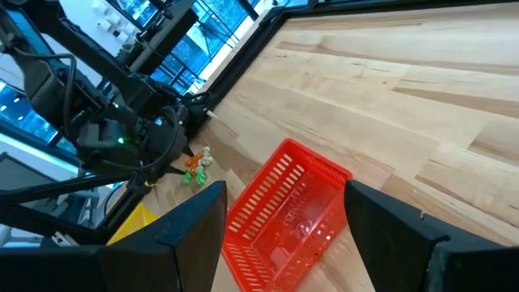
Query: Robot, how far are your fingertips from the red basket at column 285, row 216? Use centimeters.
Result: 23.5 centimetres.
